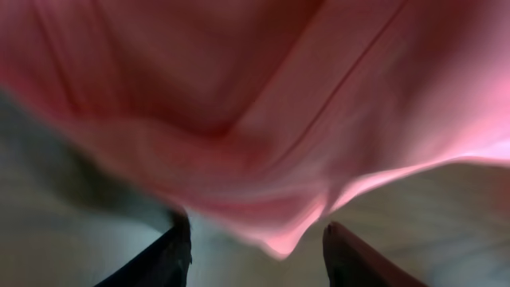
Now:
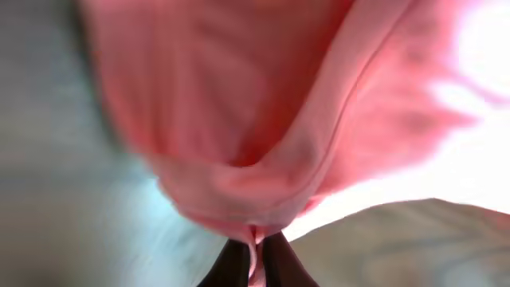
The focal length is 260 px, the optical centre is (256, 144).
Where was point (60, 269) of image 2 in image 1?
out of view
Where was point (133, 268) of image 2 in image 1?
out of view
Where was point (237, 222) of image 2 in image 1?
moved
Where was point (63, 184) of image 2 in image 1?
out of view
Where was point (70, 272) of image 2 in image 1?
out of view
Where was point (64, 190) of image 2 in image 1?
out of view
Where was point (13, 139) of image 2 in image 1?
out of view
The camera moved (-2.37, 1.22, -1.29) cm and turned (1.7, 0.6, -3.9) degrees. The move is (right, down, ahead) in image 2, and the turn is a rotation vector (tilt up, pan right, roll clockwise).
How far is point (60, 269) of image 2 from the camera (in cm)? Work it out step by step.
Match in image 1: out of view, so can't triangulate
Depth by eye ≈ 10.5 cm
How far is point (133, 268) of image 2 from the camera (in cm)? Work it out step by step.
Match in image 1: out of view, so can't triangulate
Depth by eye ≈ 11.5 cm
